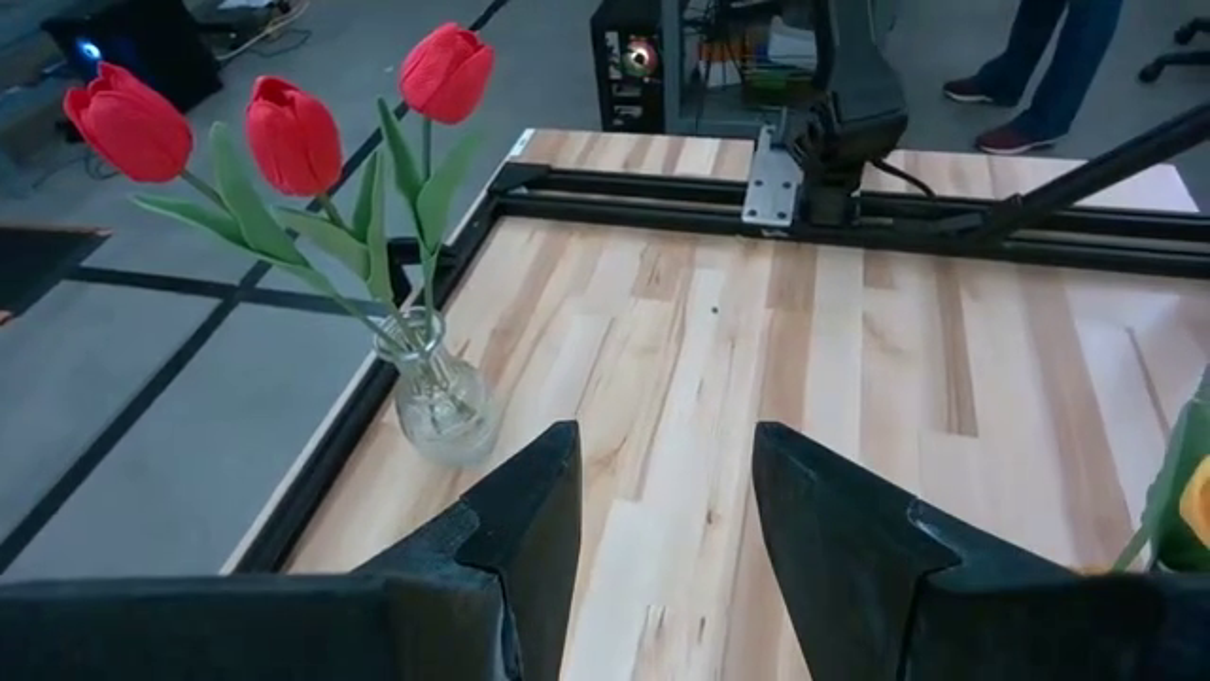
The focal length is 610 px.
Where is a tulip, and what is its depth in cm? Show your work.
Pixel: (133, 125)
Opposite edges: (101, 156), (159, 97)
Apparent size = √((159 - 101)² + (156 - 97)²) = 83 px
True size ≈ 3.5 cm
Distance = focal length × true size / apparent size = 610 × 3.5 / 83 = 25.7 cm
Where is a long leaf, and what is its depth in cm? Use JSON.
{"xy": [439, 190], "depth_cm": 32.9}
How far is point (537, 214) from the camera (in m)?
0.71
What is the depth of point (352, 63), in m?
3.17
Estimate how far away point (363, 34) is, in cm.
341.2
